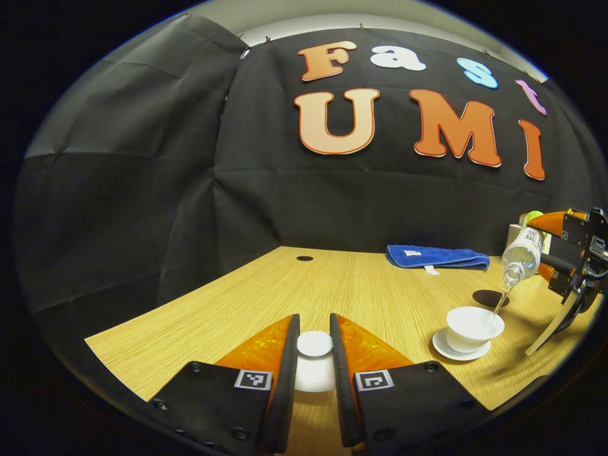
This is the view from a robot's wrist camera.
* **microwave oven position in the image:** Microwave oven not visible
* **estimated depth of the folded blue towel (cm):** 57.0
